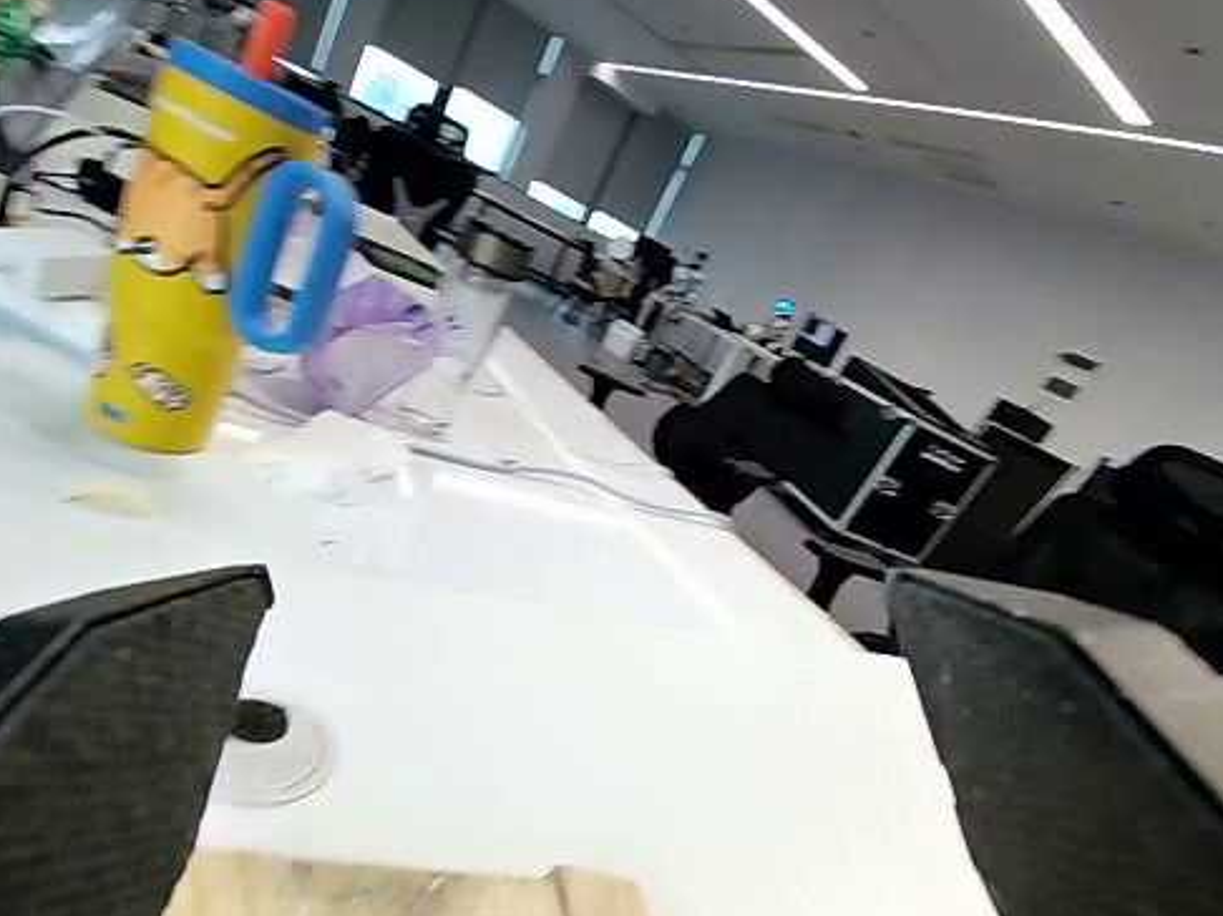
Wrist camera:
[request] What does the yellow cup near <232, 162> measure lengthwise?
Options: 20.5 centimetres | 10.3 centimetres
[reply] 20.5 centimetres
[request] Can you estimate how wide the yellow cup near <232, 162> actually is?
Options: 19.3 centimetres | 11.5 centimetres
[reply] 11.5 centimetres
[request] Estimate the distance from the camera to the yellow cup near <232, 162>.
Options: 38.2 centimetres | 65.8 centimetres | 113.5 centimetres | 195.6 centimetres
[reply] 38.2 centimetres
